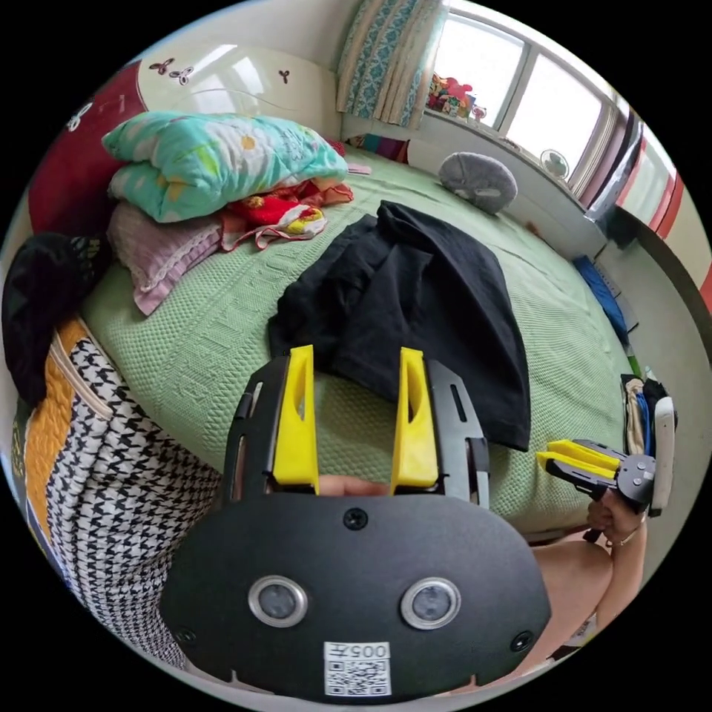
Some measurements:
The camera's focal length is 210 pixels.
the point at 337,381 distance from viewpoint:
24.3 cm
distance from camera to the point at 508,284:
43.2 cm
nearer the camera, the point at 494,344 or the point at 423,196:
the point at 494,344
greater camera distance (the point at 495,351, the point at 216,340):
the point at 495,351
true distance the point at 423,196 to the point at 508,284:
54.1 cm
